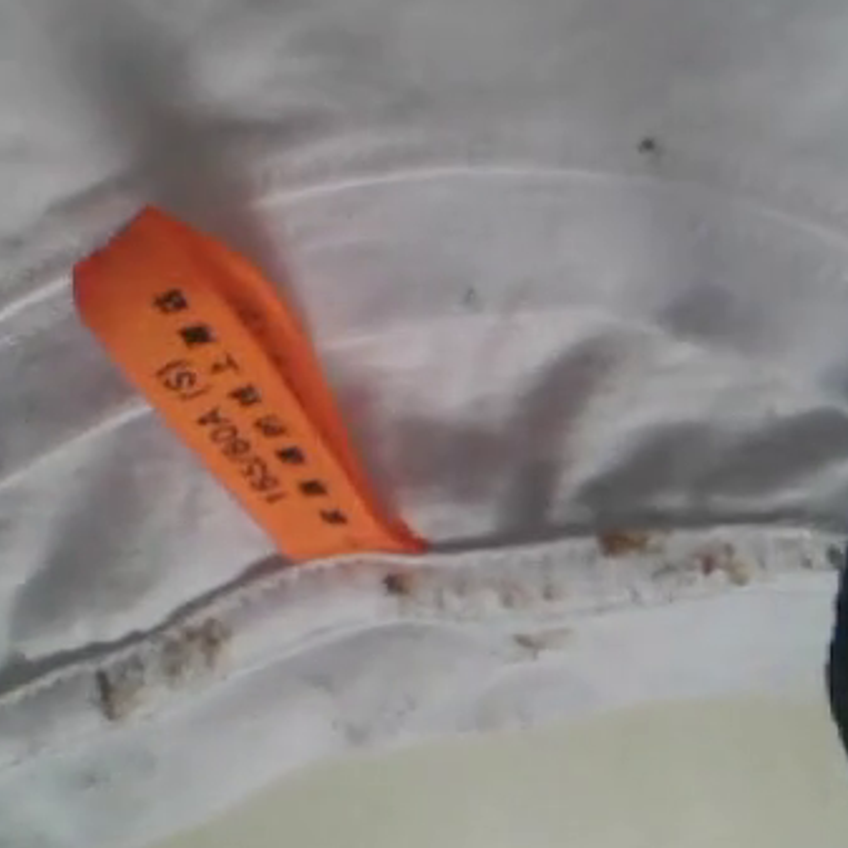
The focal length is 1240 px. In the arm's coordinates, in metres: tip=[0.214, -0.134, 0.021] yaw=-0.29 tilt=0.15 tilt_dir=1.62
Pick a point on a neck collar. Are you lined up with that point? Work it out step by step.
Neck collar: pixel (547, 582)
Where the gripper would land: (343, 509)
Offset right in the picture ≈ 0.024 m
Offset up in the picture ≈ -0.010 m
Picture right, in the arm's axes = (cos(yaw), sin(yaw)) = (cos(-0.29), sin(-0.29)) = (0.958, -0.286)
Picture up, in the arm's axes = (-sin(yaw), cos(yaw)) = (0.286, 0.958)
Move = offset right × picture right + offset up × picture up = 0.024 × (0.958, -0.286) + (-0.010) × (0.286, 0.958) = (0.020, -0.016) m
Goal = tip + move = (0.214, -0.134) + (0.020, -0.016) = (0.234, -0.150) m
Distance to move = √(0.020² + (-0.016)²) = 0.026 m
Lined up (within 0.02 m)? 0.026 ≥ 0.02, so no
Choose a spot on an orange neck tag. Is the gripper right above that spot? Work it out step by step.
Orange neck tag: pixel (235, 381)
Where the gripper would land: (343, 509)
Offset right in the picture ≈ -0.011 m
Offset up in the picture ≈ 0.016 m
Picture right, in the arm's axes = (cos(yaw), sin(yaw)) = (cos(-0.29), sin(-0.29)) = (0.958, -0.286)
Picture up, in the arm's axes = (-sin(yaw), cos(yaw)) = (0.286, 0.958)
Move = offset right × picture right + offset up × picture up = -0.011 × (0.958, -0.286) + 0.016 × (0.286, 0.958) = (-0.006, 0.018) m
Goal = tip + move = (0.214, -0.134) + (-0.006, 0.018) = (0.208, -0.116) m
Distance to move = √((-0.006)² + 0.018²) = 0.019 m
Lined up (within 0.02 m)? 0.019 < 0.02, so yes
